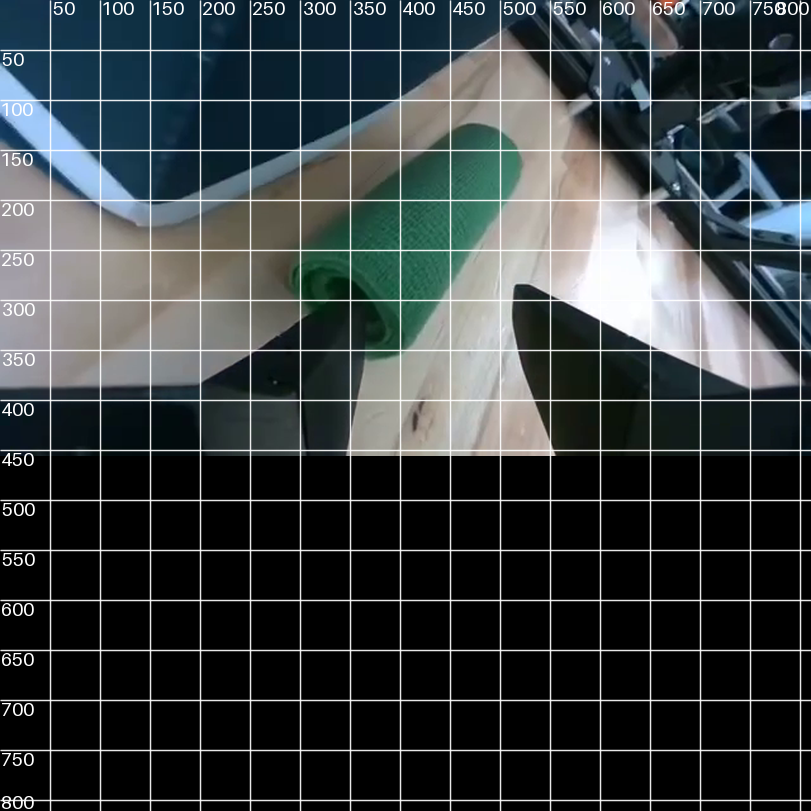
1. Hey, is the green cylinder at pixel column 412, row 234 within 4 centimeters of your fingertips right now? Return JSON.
{"estimate": true}
